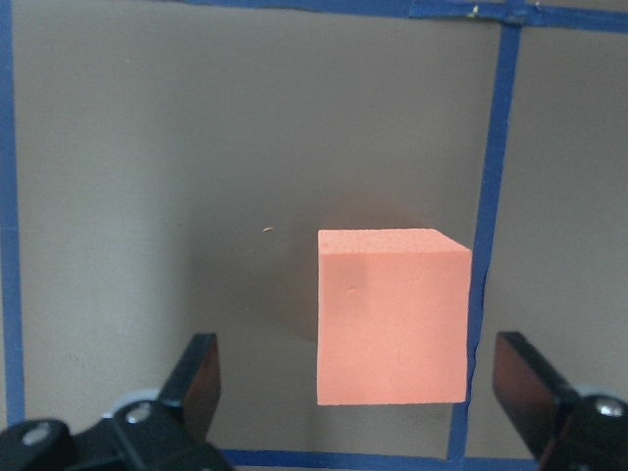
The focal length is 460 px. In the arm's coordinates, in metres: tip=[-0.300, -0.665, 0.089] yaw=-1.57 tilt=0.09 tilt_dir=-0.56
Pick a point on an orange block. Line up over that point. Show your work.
Orange block: at (393, 285)
Going straight down, the gripper lands at: (349, 324)
Offset right in the image ≈ 0.017 m
Offset up in the image ≈ 0.015 m
Image right, in the arm's axes = (cos(yaw), sin(yaw)) = (cos(-1.57), sin(-1.57)) = (0.001, -1.000)
Image up, in the arm's axes = (-sin(yaw), cos(yaw)) = (1.000, 0.001)
Move = offset right × image right + offset up × image up = 0.017 × (0.001, -1.000) + 0.015 × (1.000, 0.001) = (0.015, -0.017) m
New position = tip + move = (-0.300, -0.665) + (0.015, -0.017) = (-0.285, -0.682) m
Distance to move = √(0.015² + (-0.017)²) = 0.023 m
Already lined up (within 0.02 m)? 0.023 ≥ 0.02, so no
